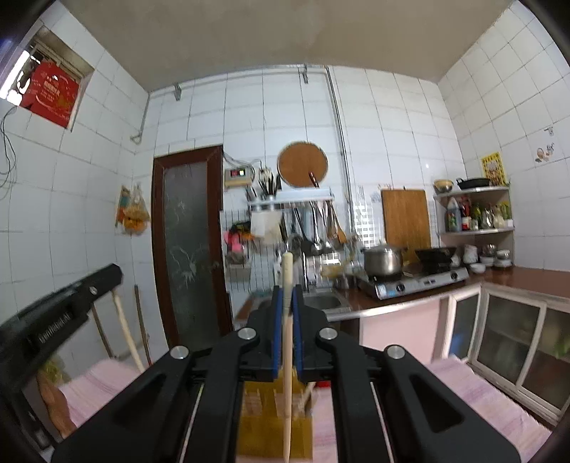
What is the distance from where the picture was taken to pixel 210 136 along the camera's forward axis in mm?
1607

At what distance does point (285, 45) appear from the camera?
1.331m

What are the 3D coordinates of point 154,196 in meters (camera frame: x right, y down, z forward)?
(-1.118, -0.319, 1.608)

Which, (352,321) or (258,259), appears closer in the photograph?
(352,321)

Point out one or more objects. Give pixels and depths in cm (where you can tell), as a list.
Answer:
- tabletop (527,276)
- stove (417,281): 105.2 cm

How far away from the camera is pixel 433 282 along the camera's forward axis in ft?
3.424

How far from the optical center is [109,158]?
1269 millimetres

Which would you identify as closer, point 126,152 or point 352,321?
point 352,321

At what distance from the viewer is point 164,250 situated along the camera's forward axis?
62.97 inches

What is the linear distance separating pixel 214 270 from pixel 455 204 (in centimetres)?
199.6

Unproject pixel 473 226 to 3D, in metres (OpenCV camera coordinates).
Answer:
(1.488, -0.057, 1.263)

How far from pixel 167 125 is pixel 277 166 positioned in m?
1.133

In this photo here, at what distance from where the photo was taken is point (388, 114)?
5.241 feet

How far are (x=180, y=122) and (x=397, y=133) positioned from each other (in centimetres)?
191.6

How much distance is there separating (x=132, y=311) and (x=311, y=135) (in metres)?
2.094

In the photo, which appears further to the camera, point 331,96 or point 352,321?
point 331,96

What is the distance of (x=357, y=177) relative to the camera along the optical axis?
158.0 centimetres

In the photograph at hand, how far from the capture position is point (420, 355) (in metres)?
1.036
